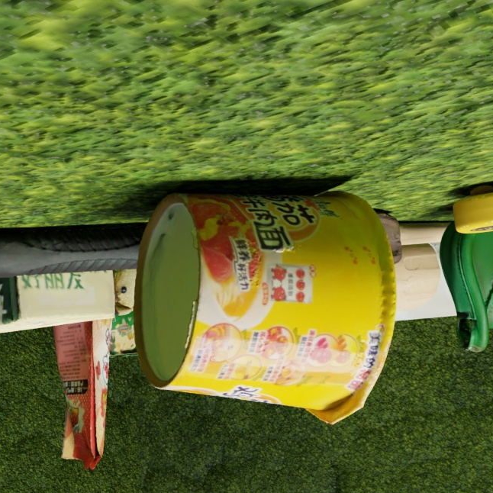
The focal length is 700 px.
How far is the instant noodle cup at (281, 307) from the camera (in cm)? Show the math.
Edges: (135, 307), (395, 307)
Real size ≈ 15.1 cm
Size in the image = 395 − 135 = 260 px
Distance = focal length × real size ÷ size in the image = 700 × 15.1 ÷ 260 = 40.7 cm
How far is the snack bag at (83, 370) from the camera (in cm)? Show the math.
Edges: (96, 272), (84, 467)
Real size ≈ 20.5 cm
Size in the image = √((96 − 84)² + (467 − 272)²) = 195 px
Distance = focal length × real size ÷ size in the image = 700 × 20.5 ÷ 195 = 73.6 cm
